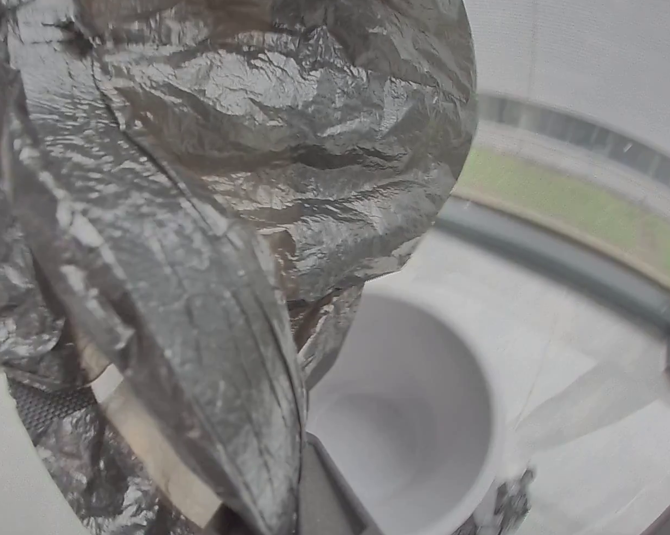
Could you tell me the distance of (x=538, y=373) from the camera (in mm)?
406

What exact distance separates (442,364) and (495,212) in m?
0.47

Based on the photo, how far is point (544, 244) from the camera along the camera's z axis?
520 millimetres

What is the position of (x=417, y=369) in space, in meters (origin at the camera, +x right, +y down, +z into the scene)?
(0.091, 0.108, 0.295)

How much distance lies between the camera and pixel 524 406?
37.7 centimetres

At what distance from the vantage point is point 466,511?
0.465ft

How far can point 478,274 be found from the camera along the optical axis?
553mm

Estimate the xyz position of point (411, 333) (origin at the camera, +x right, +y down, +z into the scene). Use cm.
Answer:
(7.6, 6.4, 27.5)

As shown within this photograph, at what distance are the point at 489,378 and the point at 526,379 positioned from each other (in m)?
0.29

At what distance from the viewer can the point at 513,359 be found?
43.0 centimetres

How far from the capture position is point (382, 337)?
0.992 ft

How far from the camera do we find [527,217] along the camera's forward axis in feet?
1.85

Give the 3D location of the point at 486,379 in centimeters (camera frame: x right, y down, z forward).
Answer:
(12.1, 8.5, 20.2)

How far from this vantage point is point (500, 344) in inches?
17.80
